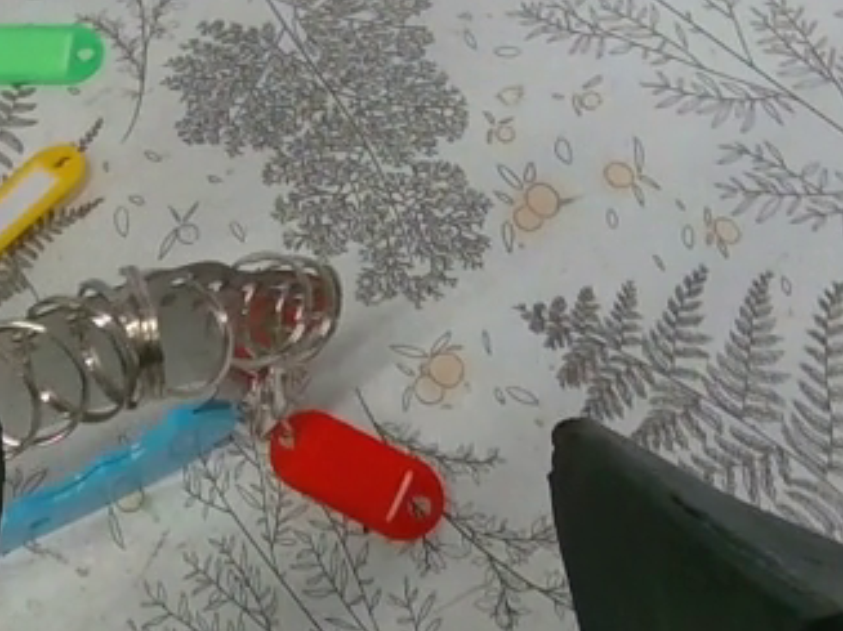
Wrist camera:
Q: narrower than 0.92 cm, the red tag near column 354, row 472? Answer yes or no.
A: No.
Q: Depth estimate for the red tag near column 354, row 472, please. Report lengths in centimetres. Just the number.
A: 26.0
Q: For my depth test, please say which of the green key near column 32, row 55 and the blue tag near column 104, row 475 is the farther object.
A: green key
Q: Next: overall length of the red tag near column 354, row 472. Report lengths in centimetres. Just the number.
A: 5.0
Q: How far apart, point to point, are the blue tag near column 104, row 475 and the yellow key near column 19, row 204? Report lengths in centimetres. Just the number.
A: 8.9
